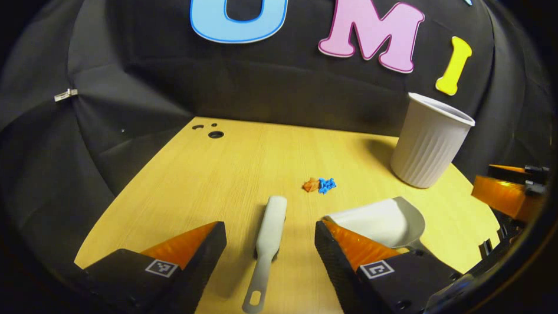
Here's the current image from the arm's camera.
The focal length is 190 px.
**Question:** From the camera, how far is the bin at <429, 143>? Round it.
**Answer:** around 0.37 m

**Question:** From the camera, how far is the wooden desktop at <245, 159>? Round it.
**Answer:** around 0.51 m

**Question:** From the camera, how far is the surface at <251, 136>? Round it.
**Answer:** around 0.62 m

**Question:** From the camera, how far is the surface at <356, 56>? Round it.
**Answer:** around 0.47 m

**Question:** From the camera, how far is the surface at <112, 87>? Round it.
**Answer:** around 0.43 m

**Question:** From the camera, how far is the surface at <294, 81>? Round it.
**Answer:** around 0.56 m

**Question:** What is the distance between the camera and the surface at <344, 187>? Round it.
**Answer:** around 0.44 m

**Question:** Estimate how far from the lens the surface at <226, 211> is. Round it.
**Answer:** around 0.36 m

